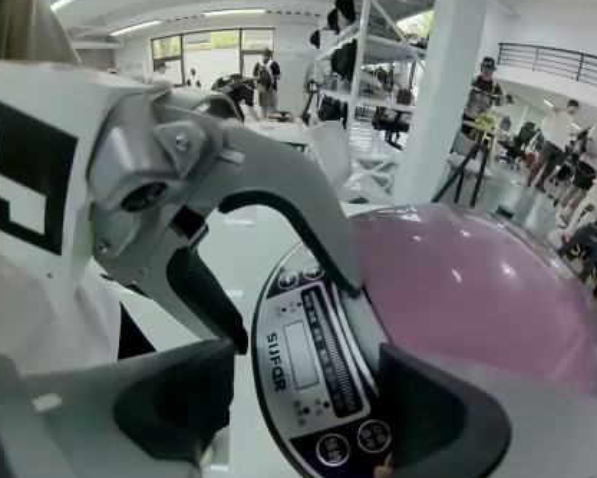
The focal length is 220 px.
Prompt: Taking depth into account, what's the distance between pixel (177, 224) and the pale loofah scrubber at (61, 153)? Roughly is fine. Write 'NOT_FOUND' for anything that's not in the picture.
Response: NOT_FOUND

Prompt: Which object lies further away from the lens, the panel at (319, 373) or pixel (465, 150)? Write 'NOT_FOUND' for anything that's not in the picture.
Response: pixel (465, 150)

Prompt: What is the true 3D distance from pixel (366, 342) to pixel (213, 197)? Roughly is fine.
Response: 11 cm

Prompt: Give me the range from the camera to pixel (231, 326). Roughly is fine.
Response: 14 cm

